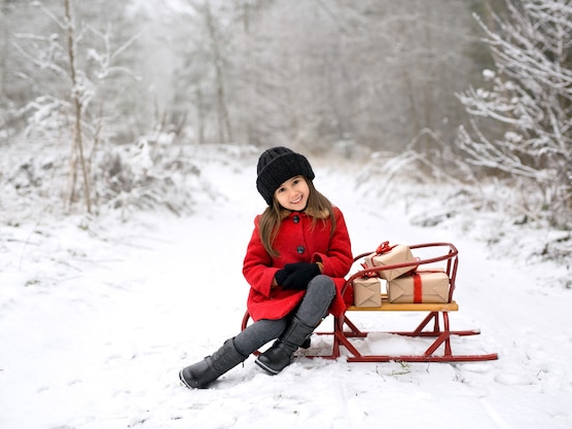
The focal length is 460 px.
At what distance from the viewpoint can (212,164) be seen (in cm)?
1994

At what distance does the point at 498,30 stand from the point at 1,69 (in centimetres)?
1720

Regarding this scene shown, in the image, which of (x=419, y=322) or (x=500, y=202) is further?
(x=500, y=202)

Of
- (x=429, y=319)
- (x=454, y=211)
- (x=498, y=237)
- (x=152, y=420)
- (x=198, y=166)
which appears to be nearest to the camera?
(x=152, y=420)

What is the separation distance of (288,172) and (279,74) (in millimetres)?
22449

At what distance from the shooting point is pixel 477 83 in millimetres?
12992

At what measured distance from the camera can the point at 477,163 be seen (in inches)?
216

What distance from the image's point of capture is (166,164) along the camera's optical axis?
335 inches

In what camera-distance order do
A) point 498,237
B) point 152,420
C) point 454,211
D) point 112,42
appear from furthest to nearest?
point 112,42 > point 454,211 > point 498,237 > point 152,420

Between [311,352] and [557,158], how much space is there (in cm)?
451

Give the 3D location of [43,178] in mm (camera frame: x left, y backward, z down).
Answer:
(3887, -7541, -578)

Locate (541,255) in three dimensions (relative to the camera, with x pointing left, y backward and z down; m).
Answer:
(-2.93, -5.24, 0.47)

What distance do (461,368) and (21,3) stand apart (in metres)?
19.8

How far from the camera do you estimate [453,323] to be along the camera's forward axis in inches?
147

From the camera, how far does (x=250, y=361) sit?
3215 millimetres

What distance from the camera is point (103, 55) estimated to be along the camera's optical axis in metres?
6.77

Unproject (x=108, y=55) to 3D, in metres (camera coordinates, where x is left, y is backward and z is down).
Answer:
(2.44, -6.45, -2.20)

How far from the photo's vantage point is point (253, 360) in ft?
10.6

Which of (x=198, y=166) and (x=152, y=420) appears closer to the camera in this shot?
(x=152, y=420)

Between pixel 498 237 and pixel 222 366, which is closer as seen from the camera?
pixel 222 366

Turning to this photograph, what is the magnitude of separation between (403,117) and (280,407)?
21.4 meters

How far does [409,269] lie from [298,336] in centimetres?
84

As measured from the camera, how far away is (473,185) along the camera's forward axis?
8944 millimetres
